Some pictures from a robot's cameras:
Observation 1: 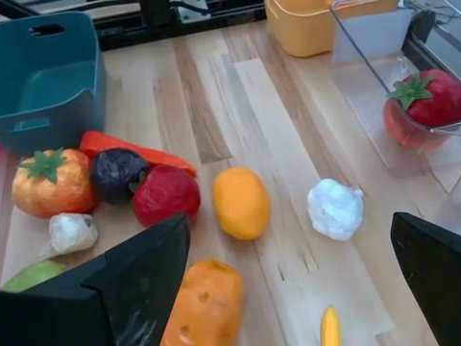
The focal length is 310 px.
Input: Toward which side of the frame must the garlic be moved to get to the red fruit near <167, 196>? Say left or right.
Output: left
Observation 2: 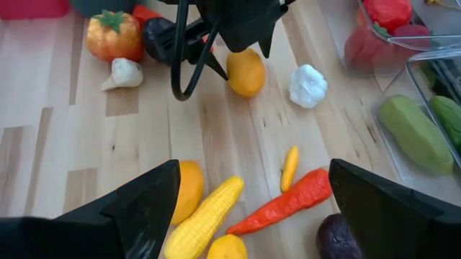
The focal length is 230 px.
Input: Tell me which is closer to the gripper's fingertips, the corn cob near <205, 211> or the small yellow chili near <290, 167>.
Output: the corn cob
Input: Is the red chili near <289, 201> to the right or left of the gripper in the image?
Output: right
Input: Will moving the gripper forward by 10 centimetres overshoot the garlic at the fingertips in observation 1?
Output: no
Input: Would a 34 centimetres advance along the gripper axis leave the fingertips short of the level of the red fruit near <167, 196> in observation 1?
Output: no
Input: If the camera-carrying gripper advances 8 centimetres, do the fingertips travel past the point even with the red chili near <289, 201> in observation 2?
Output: no
